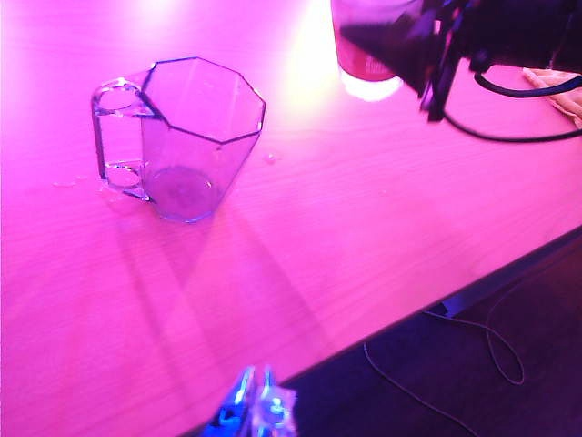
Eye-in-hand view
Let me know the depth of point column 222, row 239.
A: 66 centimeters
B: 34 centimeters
B
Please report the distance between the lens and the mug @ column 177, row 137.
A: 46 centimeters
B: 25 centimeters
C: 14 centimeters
B
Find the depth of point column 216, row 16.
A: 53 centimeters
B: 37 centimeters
A
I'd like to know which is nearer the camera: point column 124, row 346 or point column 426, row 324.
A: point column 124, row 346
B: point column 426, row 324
A
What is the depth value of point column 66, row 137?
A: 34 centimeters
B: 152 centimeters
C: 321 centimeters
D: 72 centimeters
A
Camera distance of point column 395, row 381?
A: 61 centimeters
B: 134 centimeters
B
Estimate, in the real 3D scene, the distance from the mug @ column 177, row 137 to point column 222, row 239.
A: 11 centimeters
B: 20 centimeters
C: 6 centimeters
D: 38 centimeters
A
